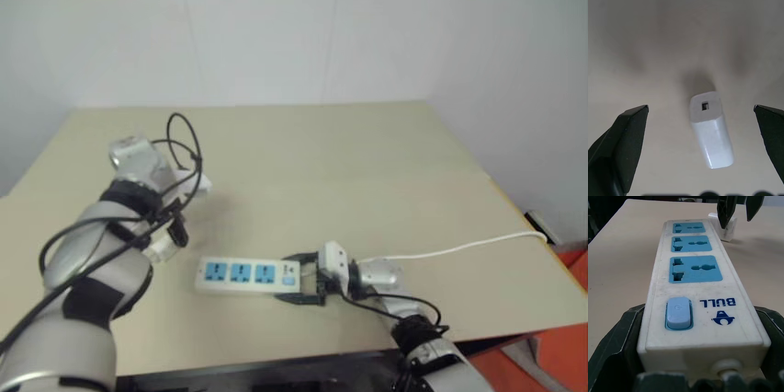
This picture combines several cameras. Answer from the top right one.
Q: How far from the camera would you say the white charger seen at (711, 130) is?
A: Roughly 10.2 centimeters.
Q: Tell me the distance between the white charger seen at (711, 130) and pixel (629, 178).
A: Roughly 5.4 centimeters.
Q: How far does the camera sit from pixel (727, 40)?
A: Roughly 10.5 centimeters.
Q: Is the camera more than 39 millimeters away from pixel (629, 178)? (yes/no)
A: Yes.
